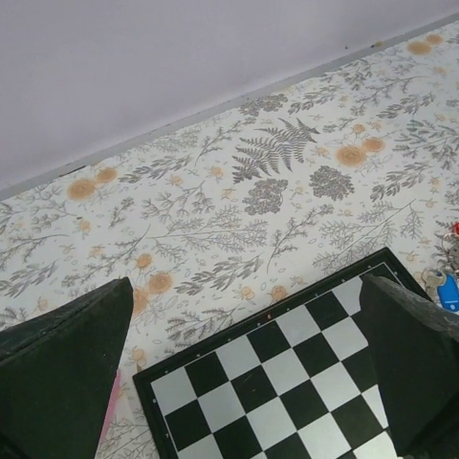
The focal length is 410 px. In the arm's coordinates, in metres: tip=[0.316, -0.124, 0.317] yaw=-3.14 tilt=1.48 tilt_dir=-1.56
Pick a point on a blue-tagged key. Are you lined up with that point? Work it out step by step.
Blue-tagged key: at (449, 295)
Spot straight below the gripper: (268, 428)
Error right in the picture: about 0.206 m
Error up in the picture: about 0.138 m
Picture right, in the arm's axes = (cos(yaw), sin(yaw)) = (cos(-3.14), sin(-3.14)) = (-1.000, -0.002)
Picture up, in the arm's axes = (-sin(yaw), cos(yaw)) = (0.002, -1.000)
Move = error right * picture right + error up * picture up = 0.206 * (-1.000, -0.002) + 0.138 * (0.002, -1.000) = (-0.206, -0.138) m
Target = tip + move = (0.316, -0.124) + (-0.206, -0.138) = (0.110, -0.262) m
Distance to move = sqrt((-0.206)^2 + (-0.138)^2) = 0.248 m
Lined up (within 0.02 m)? 0.248 >= 0.02, so no
